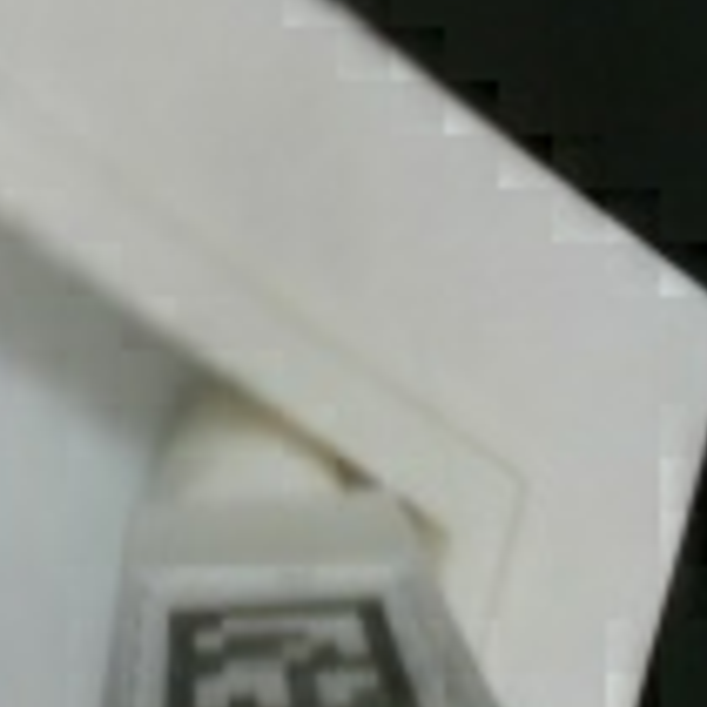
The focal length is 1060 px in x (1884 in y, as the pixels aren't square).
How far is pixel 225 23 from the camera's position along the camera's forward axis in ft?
0.41

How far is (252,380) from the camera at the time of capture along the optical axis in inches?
5.08

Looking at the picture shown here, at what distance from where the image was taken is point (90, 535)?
15.3 centimetres

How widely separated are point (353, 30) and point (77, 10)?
0.03 m

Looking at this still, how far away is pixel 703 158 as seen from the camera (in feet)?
0.54

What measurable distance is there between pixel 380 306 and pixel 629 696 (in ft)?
0.15

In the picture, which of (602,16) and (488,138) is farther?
(602,16)

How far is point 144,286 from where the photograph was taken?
0.12m

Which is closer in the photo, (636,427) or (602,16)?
(636,427)

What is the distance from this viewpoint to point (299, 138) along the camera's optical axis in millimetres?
127

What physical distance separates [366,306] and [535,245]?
0.02 metres

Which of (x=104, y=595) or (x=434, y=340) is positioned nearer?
(x=434, y=340)

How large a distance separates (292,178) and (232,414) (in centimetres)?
2.2

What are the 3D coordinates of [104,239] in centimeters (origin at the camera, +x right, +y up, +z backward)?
(-2.9, 0.8, -12.4)

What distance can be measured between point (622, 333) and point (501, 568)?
22 mm

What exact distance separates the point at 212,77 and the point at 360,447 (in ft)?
0.10

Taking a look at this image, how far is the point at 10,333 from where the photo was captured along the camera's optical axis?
0.485 ft

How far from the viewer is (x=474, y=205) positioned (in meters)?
0.13

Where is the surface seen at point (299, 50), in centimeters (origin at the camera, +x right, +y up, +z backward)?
(-0.6, 2.0, -12.6)

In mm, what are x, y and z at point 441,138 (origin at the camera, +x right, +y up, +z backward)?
(10, 14, -130)

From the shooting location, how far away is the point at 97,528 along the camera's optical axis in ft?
0.50
